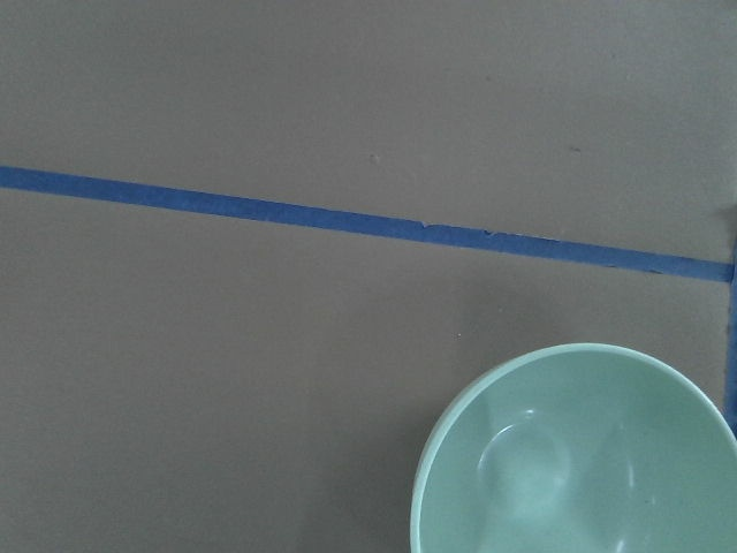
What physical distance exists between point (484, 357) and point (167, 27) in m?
0.218

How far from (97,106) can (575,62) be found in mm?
234

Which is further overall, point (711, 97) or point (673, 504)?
point (711, 97)

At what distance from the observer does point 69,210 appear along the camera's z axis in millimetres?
243

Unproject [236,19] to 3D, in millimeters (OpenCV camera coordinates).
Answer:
(-63, -125, 257)

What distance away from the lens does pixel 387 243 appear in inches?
10.10

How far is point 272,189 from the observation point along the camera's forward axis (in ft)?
0.830

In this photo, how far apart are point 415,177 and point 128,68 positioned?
0.472 feet

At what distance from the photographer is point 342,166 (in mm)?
257

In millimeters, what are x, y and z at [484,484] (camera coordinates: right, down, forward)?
(52, 93, 242)

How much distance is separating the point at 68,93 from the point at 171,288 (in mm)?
102

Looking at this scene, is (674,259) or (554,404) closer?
(554,404)

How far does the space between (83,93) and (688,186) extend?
29.9 cm

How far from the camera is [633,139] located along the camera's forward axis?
10.72 inches

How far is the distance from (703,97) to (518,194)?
0.114 metres

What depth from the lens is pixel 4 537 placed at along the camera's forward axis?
0.231m

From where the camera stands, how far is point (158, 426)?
9.47 inches

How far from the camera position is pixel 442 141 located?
0.263 metres

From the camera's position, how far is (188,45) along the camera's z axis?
0.831 ft

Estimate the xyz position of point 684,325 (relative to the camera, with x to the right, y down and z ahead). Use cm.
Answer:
(15.8, 2.3, 26.8)

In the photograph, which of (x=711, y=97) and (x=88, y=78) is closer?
(x=88, y=78)
